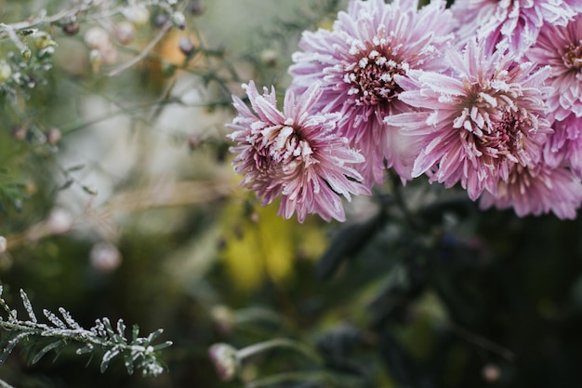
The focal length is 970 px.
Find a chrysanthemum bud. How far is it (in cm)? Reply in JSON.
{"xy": [225, 360], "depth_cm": 41.5}
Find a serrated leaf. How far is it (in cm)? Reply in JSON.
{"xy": [347, 245], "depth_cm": 44.3}
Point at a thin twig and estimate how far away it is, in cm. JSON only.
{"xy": [142, 52], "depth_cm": 38.6}
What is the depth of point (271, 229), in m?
0.563
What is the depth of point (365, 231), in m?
0.443
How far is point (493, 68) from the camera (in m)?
0.314
